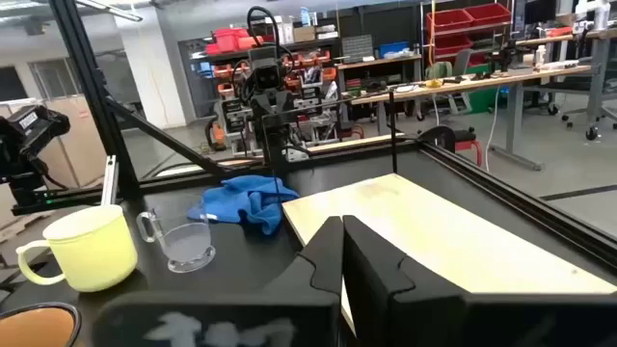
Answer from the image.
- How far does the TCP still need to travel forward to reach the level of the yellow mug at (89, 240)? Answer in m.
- 0.226 metres
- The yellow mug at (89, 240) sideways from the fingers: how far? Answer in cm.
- left by 28.2 centimetres
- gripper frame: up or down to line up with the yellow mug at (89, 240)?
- down
